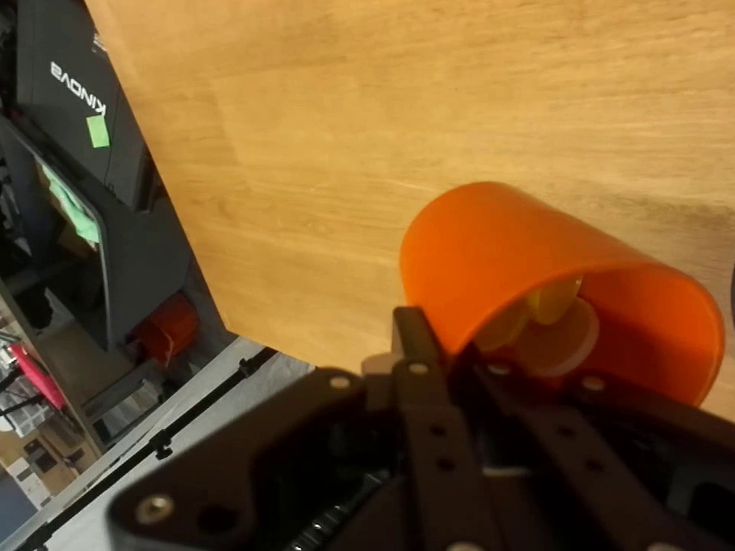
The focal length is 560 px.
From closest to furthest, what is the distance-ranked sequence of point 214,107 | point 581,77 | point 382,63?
point 581,77 < point 382,63 < point 214,107

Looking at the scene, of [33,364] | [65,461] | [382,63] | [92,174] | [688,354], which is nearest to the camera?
[688,354]

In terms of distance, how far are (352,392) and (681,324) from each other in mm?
99

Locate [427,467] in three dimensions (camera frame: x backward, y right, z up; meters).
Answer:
(-0.089, 0.009, -0.030)

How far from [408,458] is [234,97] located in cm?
40.1

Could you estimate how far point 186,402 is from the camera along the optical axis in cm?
159.3

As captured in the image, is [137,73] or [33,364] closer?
[137,73]

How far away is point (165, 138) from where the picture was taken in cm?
53.5

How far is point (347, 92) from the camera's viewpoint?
1.194ft

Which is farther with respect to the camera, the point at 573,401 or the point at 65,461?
the point at 65,461

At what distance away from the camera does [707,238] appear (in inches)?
10.85

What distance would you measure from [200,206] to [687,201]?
0.433 m

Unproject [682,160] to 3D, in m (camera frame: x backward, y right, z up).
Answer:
(-0.264, 0.140, 0.051)

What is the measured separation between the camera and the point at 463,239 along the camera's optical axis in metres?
0.165

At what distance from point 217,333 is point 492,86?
2562 millimetres

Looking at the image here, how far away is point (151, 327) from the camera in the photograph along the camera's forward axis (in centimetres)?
264.5

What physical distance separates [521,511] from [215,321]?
2.642m

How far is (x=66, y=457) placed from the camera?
2220 mm

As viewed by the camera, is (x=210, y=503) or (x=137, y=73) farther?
(x=137, y=73)

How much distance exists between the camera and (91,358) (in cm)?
290.5

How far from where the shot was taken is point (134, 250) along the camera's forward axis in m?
1.842

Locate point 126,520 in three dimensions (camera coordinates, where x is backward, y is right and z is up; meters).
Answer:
(-0.078, -0.035, -0.035)

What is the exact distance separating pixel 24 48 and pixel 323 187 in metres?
1.559
